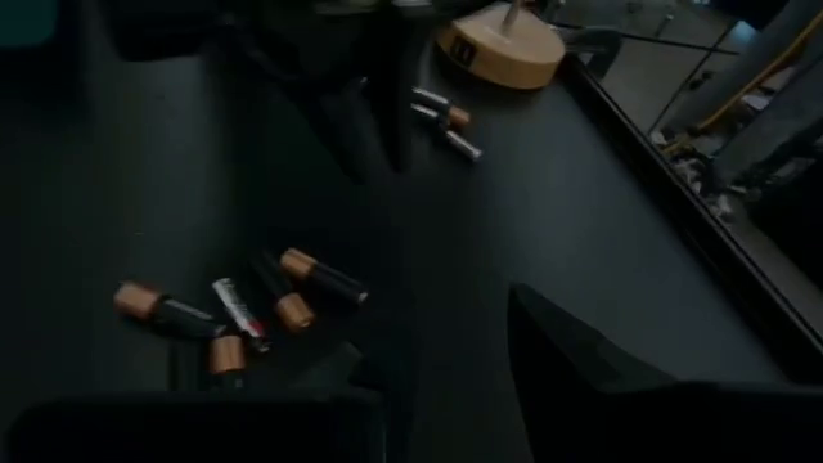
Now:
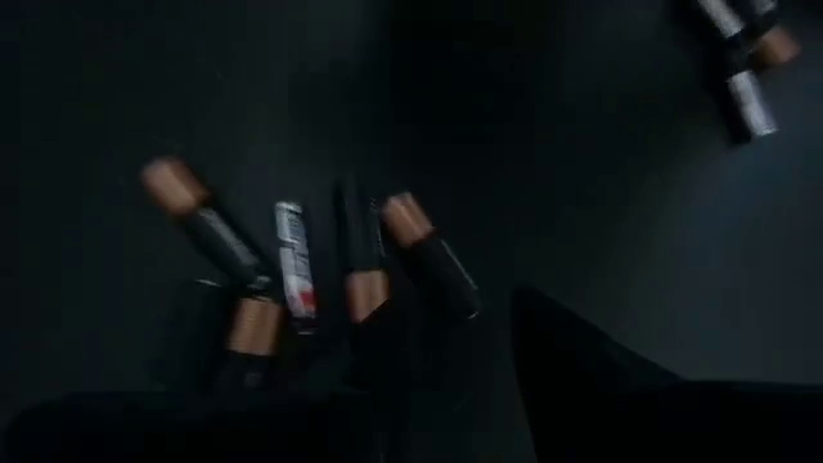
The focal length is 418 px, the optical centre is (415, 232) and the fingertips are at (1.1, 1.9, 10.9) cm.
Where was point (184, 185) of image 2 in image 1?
[147, 292]
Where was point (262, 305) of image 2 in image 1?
[227, 339]
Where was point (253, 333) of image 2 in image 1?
[228, 355]
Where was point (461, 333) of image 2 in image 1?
[363, 314]
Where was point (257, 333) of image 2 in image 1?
[231, 354]
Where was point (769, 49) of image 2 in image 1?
[455, 117]
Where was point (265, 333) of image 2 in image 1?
[235, 355]
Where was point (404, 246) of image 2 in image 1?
[303, 278]
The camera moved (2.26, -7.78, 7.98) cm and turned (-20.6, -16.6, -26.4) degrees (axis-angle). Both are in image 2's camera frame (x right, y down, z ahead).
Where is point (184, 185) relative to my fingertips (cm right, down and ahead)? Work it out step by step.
In image 1: (147, 292)
Lens distortion: small
Corrected for the turn = (147, 292) rotated by (20.6, 16.6, 26.4) degrees = (316, 54)
Parallax in x = 316 − 184 = 132 px
Pixels from centre = 316 − 415 = -99 px
Depth = (focal length × move right − pixels from centre × move ahead) / parallax = (418 × 2.26 − (-99) × 7.98) / 132 = (944.68 − (-790.02)) / 132 = 1734.7 / 132 = 13.1 cm
Right of the camera = (x − centre x) × depth / focal length = (184 − 415) × 13.1 / 418 = -7.2 cm
Down from the camera = (y − centre y) × depth / focal length = (185 − 232) × 13.1 / 418 = -1.5 cm
Offset = (right, down, depth) − fingertips = (-7.2, -1.5, 13.1) − (1.1, 1.9, 10.9) = (-8.3, -3.4, 2.2) cm
Between the fingers? no
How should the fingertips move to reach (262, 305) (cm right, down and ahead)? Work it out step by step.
In image 1: (227, 339)
Lens distortion: small
Corrected for the turn = (227, 339) rotated by (20.6, 16.6, 26.4) degrees = (364, 127)
Parallax in y = 127 − 305 = -178 px
Pixels from centre = 127 − 232 = -105 px
Depth = (focal length × move down − pixels from centre × move ahead) / parallax = (418 × (-7.78) − (-105) × 7.98) / (-178) = (-3252.04 − (-837.9)) / (-178) = -2414.14 / (-178) = 13.6 cm
Right of the camera = (x − centre x) × depth / focal length = (262 − 415) × 13.6 / 418 = -5.0 cm
Down from the camera = (y − centre y) × depth / focal length = (305 − 232) × 13.6 / 418 = 2.4 cm
Offset = (right, down, depth) − fingertips = (-5.0, 2.4, 13.6) − (1.1, 1.9, 10.9) = (-6.1, 0.5, 2.7) cm
Between the fingers? no
